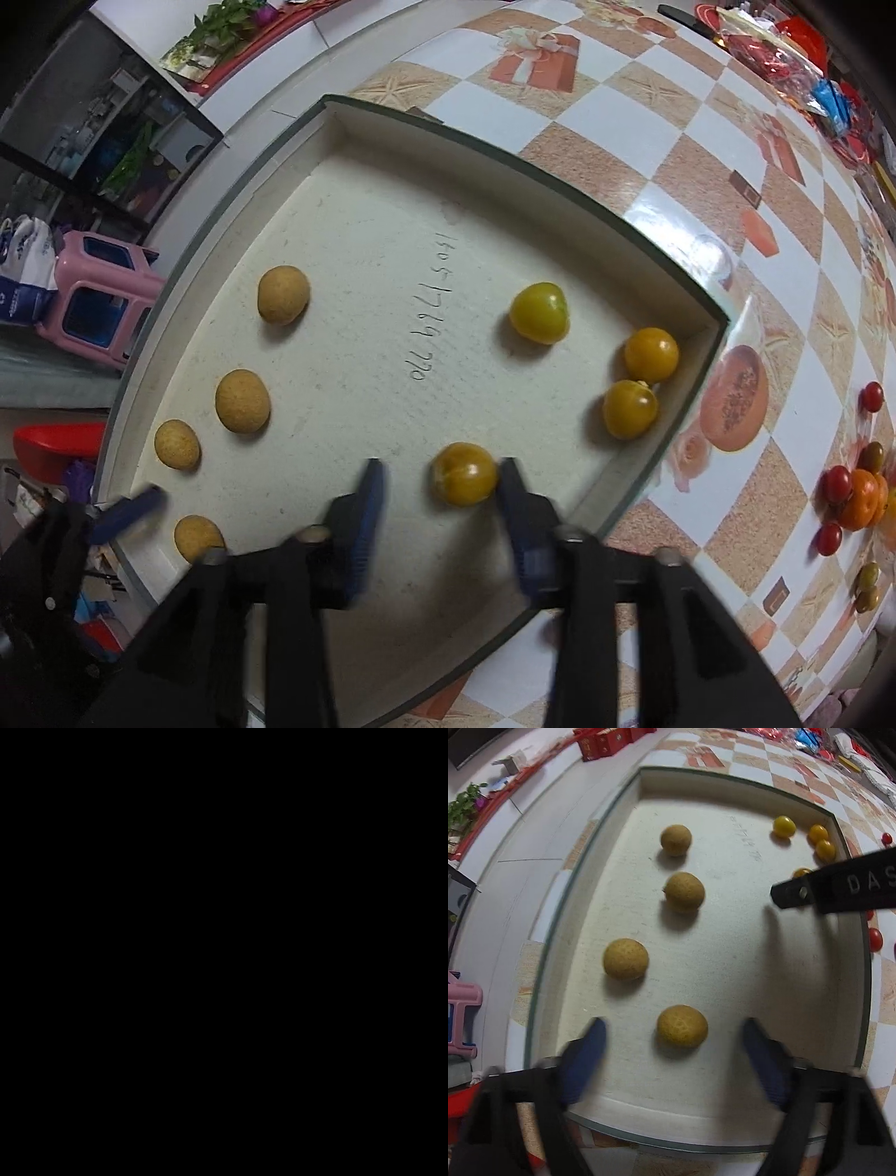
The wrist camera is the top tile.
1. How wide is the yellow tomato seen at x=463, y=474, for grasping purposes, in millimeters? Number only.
22
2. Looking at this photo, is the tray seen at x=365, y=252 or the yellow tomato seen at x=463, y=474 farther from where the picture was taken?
tray
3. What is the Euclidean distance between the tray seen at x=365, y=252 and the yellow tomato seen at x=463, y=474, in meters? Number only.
0.101
